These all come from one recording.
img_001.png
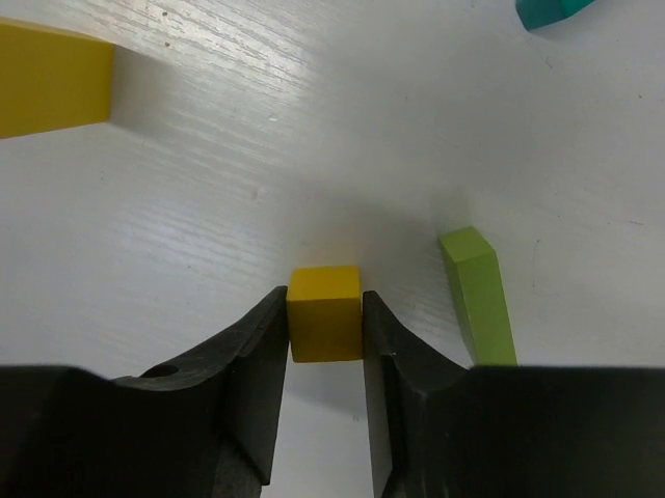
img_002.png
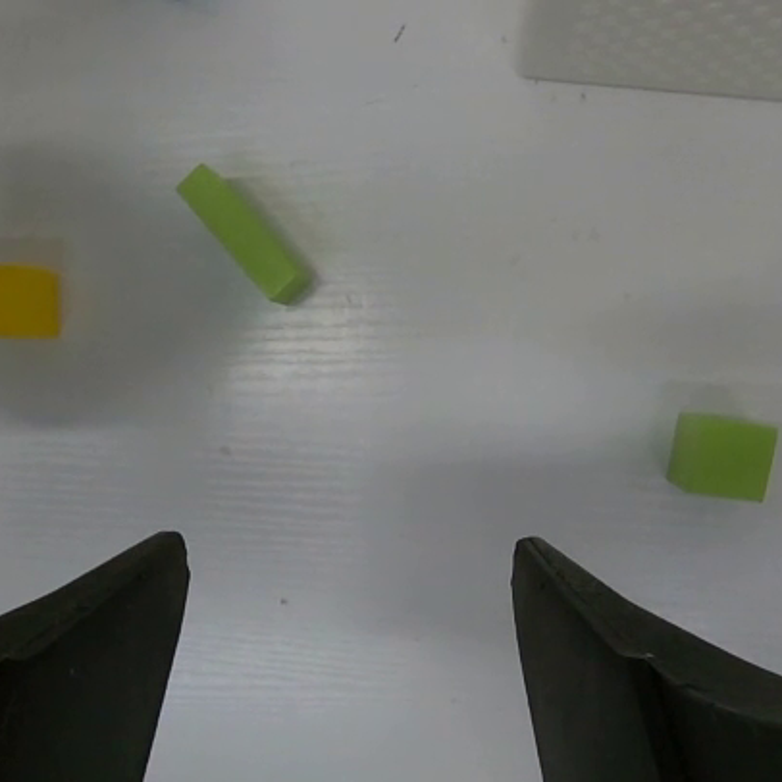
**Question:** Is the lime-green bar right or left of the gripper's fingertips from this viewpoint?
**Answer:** left

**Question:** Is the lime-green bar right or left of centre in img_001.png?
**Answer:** right

